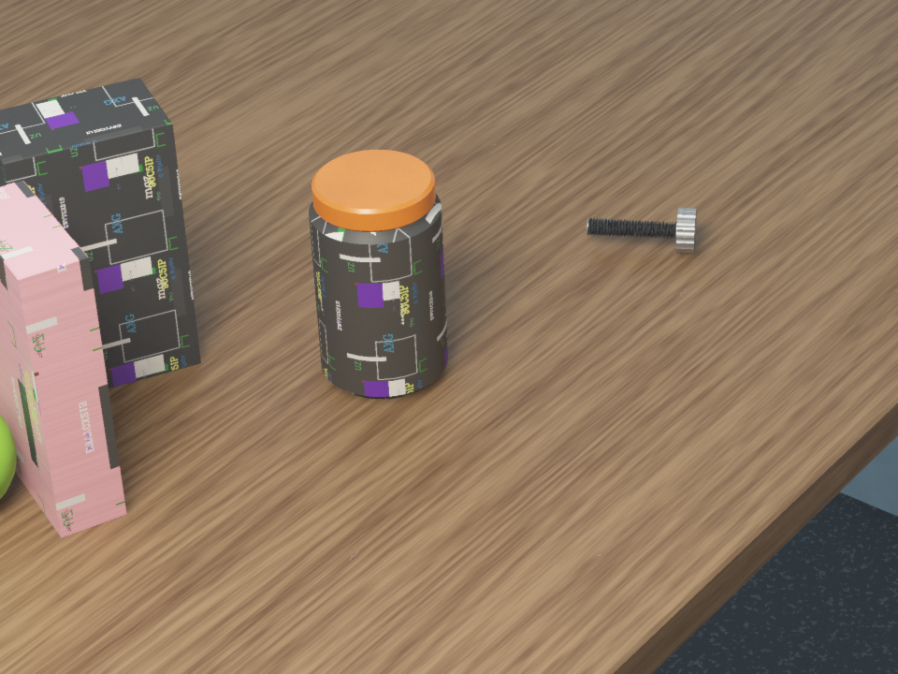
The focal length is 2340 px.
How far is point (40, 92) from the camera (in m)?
1.69
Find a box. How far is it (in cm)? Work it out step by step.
Position in the image: (54, 369)
Edges: (21, 181), (73, 532)
Size in the image = sqrt((73 - 21)**2 + (532 - 181)**2) = 355 px
Real size ~ 19.2 cm
Depth = focal length * real size / size in the image = 2340 * 19.2 / 355 = 126.6 cm
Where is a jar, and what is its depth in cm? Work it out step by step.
Position in the image: (379, 273)
Edges: (370, 149), (388, 398)
Size in the image = sqrt((388 - 370)**2 + (398 - 149)**2) = 250 px
Real size ~ 14.4 cm
Depth = focal length * real size / size in the image = 2340 * 14.4 / 250 = 134.8 cm
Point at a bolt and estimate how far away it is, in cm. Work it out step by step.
Position in the image: (652, 228)
Edges: (586, 230), (695, 230)
Size in the image = 695 - 586 = 109 px
Real size ~ 7.0 cm
Depth = focal length * real size / size in the image = 2340 * 7.0 / 109 = 150.3 cm
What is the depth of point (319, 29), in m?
1.76
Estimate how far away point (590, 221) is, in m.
1.48
